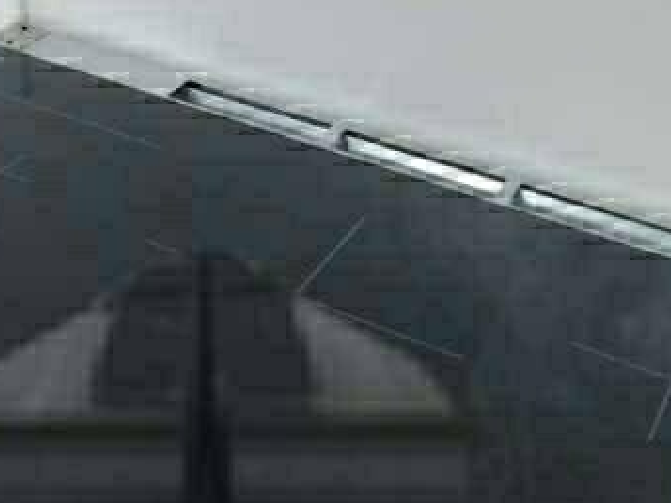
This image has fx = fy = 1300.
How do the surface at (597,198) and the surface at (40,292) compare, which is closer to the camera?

The surface at (40,292).

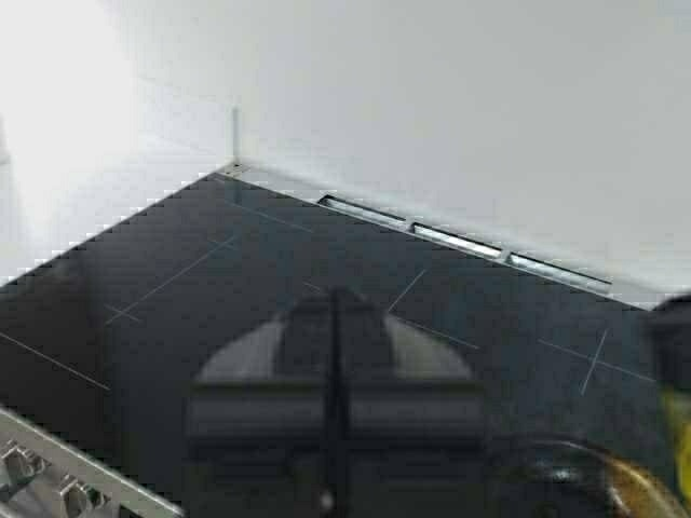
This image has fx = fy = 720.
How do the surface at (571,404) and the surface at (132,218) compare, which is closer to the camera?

The surface at (571,404).

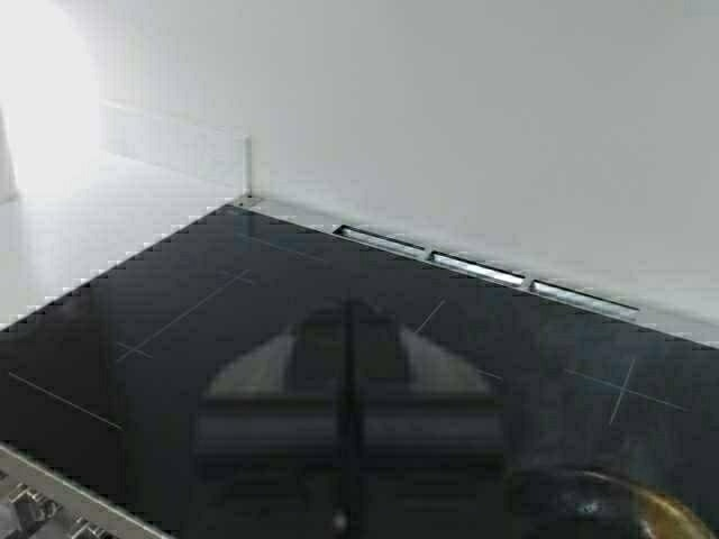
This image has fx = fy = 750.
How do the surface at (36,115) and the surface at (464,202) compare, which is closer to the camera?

The surface at (464,202).

